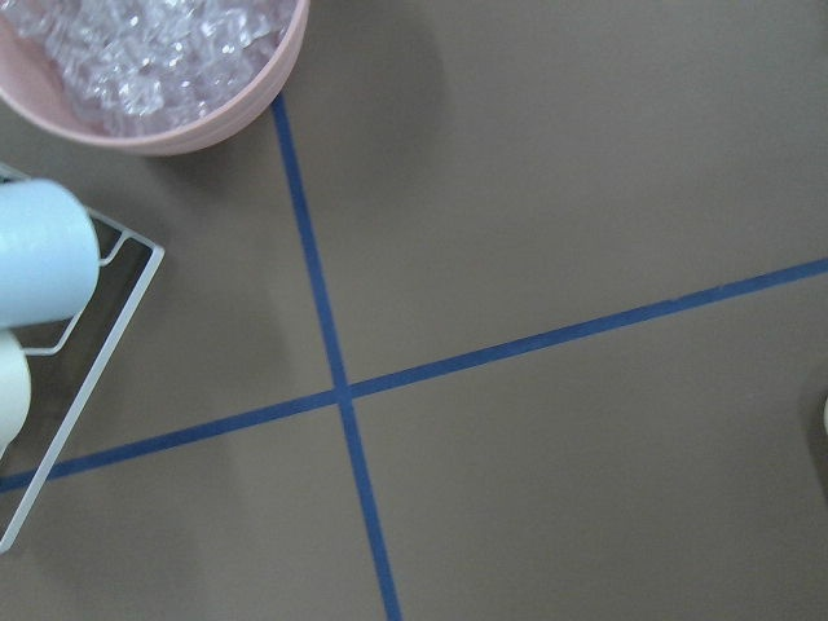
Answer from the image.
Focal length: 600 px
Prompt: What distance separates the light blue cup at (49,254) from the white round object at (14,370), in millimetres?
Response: 65mm

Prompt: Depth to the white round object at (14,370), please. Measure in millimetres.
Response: 312mm

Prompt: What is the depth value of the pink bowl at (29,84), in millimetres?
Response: 343mm

